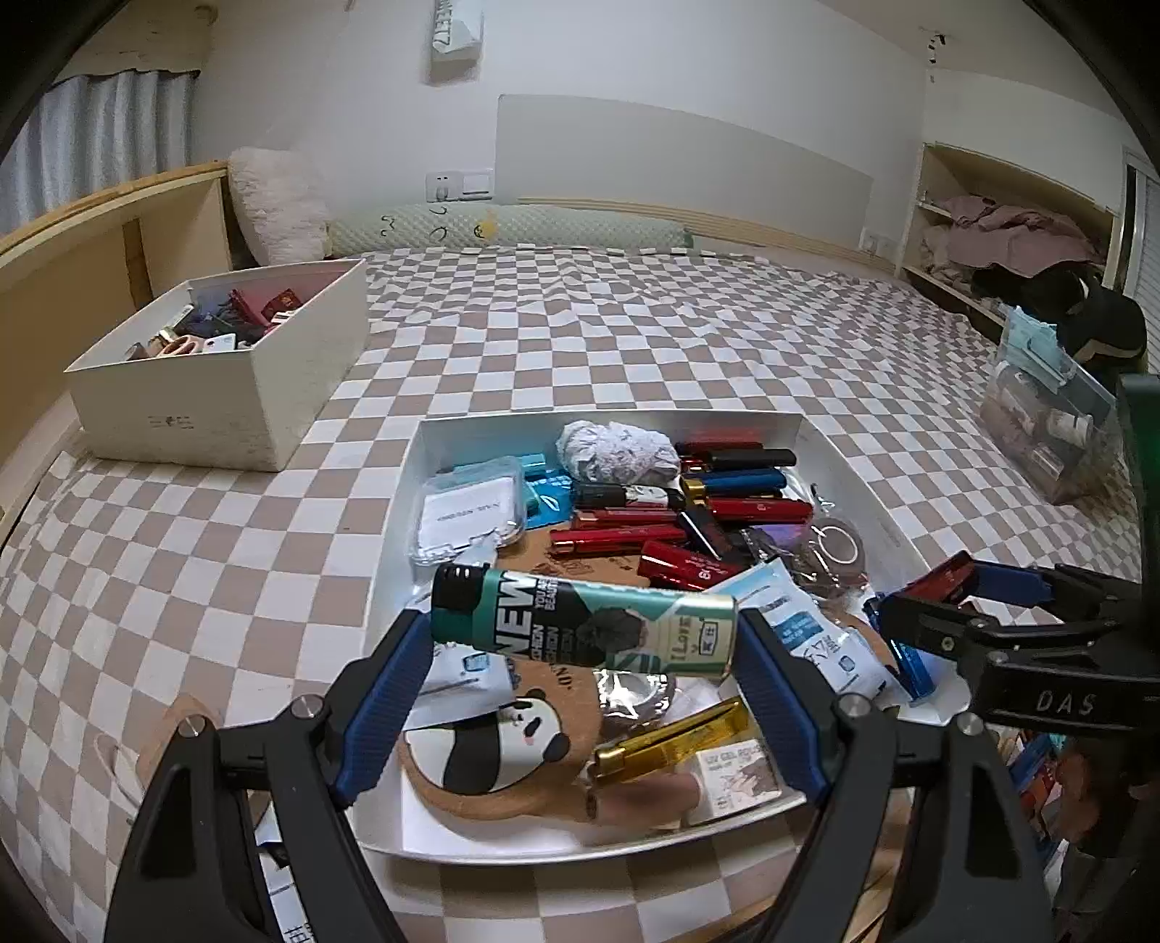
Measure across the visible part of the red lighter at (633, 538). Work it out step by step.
True size ≈ 8.1 cm
Edges: (550, 543), (686, 536)
Size in pixels = √((686 − 550)² + (543 − 536)²) = 136 px
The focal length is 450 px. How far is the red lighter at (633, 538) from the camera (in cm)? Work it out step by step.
Depth = focal length × true size / size in pixels = 450 × 8.1 / 136 = 26.8 cm
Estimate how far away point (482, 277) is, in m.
0.709
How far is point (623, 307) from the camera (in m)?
0.612
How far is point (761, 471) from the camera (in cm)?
31.3
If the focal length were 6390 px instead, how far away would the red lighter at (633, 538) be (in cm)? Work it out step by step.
Depth = focal length × true size / size in pixels = 6390 × 8.1 / 136 = 380.6 cm
